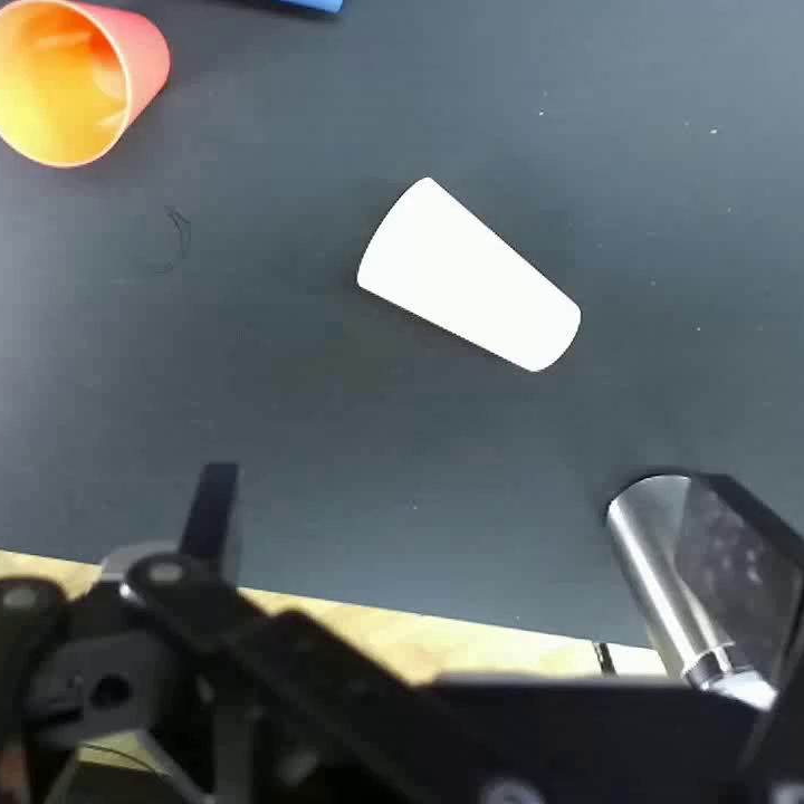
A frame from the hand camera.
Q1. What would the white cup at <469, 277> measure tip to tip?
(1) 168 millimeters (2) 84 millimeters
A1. (1) 168 millimeters

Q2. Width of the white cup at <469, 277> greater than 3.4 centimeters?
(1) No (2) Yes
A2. (2) Yes

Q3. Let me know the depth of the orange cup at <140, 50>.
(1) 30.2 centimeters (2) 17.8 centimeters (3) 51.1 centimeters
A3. (3) 51.1 centimeters

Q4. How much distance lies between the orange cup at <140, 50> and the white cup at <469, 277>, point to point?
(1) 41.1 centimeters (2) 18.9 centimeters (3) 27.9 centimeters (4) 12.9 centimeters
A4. (3) 27.9 centimeters

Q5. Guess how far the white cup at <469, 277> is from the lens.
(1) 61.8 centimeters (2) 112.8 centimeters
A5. (1) 61.8 centimeters

